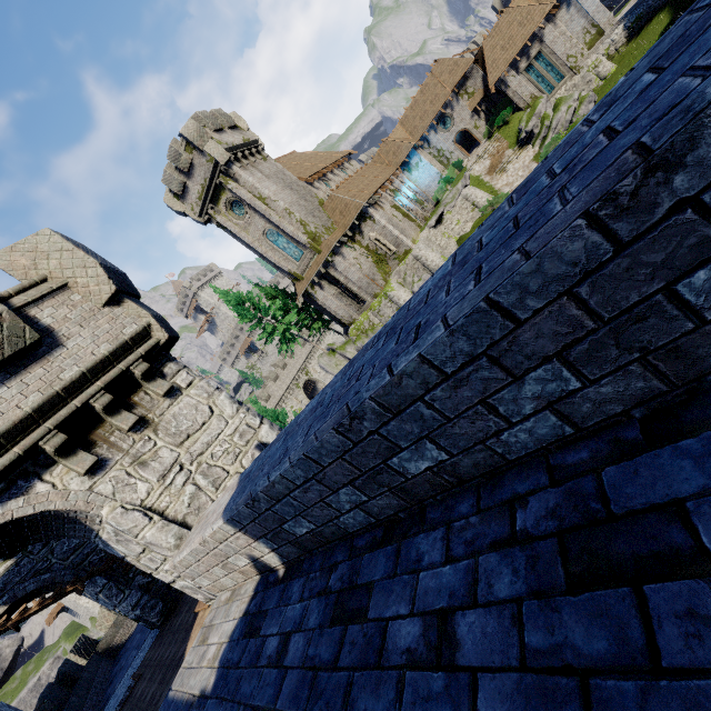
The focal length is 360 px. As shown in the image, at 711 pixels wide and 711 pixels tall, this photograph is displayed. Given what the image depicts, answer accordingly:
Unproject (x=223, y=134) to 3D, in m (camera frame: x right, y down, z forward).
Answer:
(-10.94, -18.33, 29.55)

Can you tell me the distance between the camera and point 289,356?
2344 inches

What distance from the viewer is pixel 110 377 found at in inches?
276

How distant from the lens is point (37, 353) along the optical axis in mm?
6492

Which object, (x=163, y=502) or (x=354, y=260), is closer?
(x=163, y=502)

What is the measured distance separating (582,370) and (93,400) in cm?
782

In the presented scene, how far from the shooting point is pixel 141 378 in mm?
7496

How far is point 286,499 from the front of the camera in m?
3.36

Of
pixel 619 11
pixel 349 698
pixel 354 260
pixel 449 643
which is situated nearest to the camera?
pixel 449 643

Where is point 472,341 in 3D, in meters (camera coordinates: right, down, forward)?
(0.58, -0.07, 1.77)

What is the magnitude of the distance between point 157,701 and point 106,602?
21.7ft

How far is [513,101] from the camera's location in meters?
36.1

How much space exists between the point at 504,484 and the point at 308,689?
2141 mm

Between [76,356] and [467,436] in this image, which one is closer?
[467,436]

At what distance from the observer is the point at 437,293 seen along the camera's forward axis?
2184 mm

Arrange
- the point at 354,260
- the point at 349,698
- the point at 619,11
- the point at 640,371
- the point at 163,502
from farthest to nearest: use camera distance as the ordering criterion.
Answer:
the point at 619,11
the point at 354,260
the point at 163,502
the point at 349,698
the point at 640,371

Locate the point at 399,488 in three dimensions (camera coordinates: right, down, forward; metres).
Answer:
(0.34, 1.02, 2.72)

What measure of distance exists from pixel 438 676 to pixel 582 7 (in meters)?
49.3

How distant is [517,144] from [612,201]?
136 feet

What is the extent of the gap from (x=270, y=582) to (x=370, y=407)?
12.2ft

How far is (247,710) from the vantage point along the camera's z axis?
3.19m

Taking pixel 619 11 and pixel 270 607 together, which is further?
pixel 619 11

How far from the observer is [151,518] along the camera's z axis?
6.27 metres
